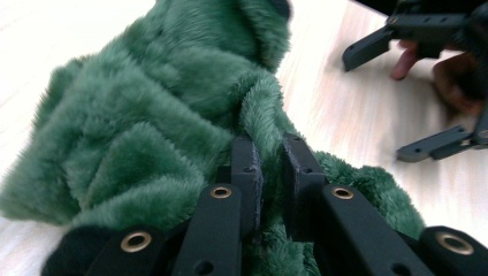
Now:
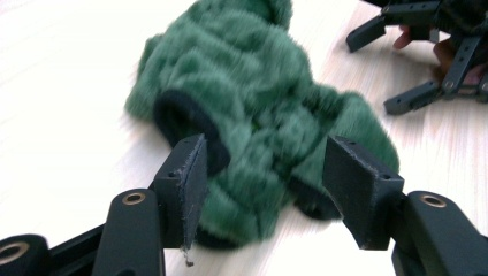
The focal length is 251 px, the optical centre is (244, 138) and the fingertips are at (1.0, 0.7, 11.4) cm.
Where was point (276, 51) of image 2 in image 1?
[265, 123]
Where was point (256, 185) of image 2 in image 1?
out of view
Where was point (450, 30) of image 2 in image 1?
[481, 57]
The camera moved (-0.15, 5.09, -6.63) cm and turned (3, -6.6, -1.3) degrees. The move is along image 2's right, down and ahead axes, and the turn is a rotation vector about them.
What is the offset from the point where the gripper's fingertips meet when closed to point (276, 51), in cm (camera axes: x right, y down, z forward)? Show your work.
Match in image 1: (265, 123)
Lens distortion: small
Without the rotation = (265, 123) rotated by (-3, 6.6, 1.3) degrees = (295, 137)
Disparity in y = 137 - 51 = 86 px
Pixels from centre = 137 - 138 = -1 px
Depth = (focal length · move down - pixels from centre · move ahead) / disparity = (251 · 5.09 - (-1) · (-6.63)) / 86 = (1277.59 - 6.63) / 86 = 1270.96 / 86 = 14.8 cm
Right of the camera = (x - centre x) · depth / focal length = (276 - 244) · 14.8 / 251 = 1.9 cm
Down from the camera = (y - centre y) · depth / focal length = (51 - 138) · 14.8 / 251 = -5.1 cm
From the fingertips = (right, down, depth) - fingertips = (1.9, -5.1, 14.8) - (1.0, 0.7, 11.4) = (0.9, -5.8, 3.4) cm
Would closing now pinch that exact spot? no
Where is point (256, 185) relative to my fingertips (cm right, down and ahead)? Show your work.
Match in image 1: out of view, so can't triangulate
Depth ≈ 14.1 cm
Right of the camera = (x - centre x) · depth / focal length = (256 - 244) · 14.1 / 251 = 0.7 cm
Down from the camera = (y - centre y) · depth / focal length = (185 - 138) · 14.1 / 251 = 2.6 cm
From the fingertips = (right, down, depth) - fingertips = (0.7, 2.6, 14.1) - (1.0, 0.7, 11.4) = (-0.3, 1.9, 2.7) cm
Would closing now pinch that exact spot? no
